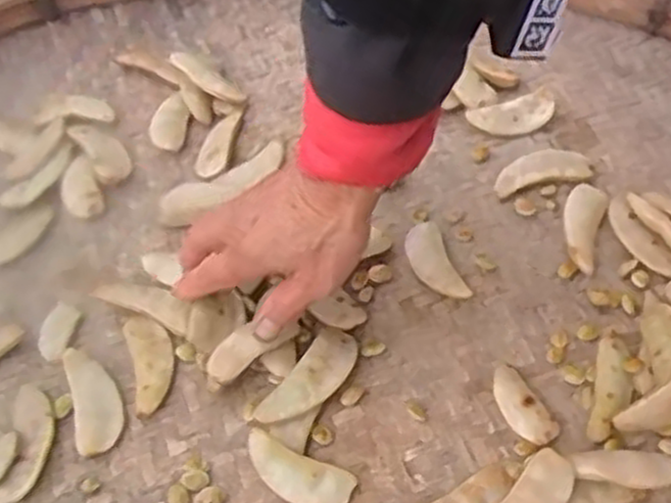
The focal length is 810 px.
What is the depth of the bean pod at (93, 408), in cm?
47.4
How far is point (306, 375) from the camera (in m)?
0.461
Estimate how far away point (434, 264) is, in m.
0.513
